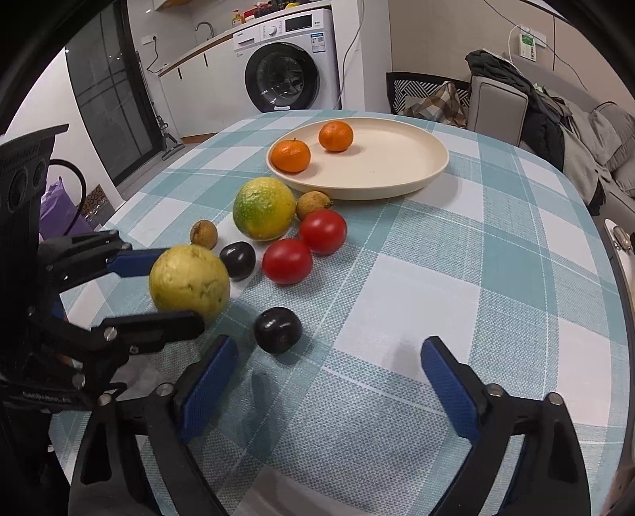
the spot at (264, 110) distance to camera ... 1242 millimeters.
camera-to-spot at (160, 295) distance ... 90 millimeters.
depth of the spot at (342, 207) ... 216 millimeters.
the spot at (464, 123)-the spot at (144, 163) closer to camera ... The spot at (464, 123).
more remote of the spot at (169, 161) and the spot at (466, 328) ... The spot at (169, 161).
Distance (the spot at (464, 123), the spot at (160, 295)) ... 1702 millimeters.
